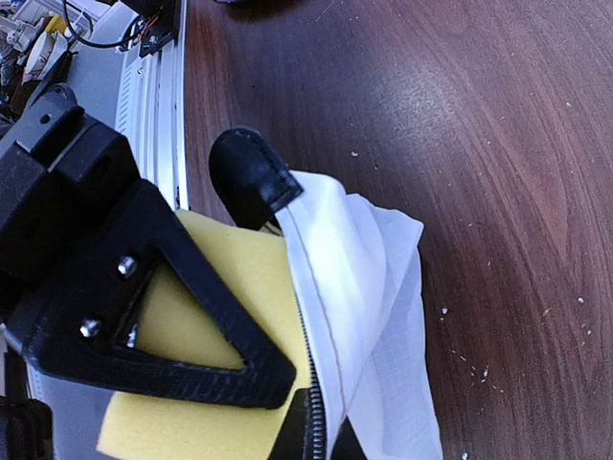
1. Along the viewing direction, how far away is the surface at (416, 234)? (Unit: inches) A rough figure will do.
8 in.
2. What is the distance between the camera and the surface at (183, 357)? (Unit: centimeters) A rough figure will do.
9 cm.
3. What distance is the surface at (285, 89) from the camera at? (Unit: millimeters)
259 mm.
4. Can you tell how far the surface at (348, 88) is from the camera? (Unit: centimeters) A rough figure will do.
24 cm.
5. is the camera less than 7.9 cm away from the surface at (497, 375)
No.
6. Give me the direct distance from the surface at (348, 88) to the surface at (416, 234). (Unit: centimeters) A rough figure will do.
12 cm.
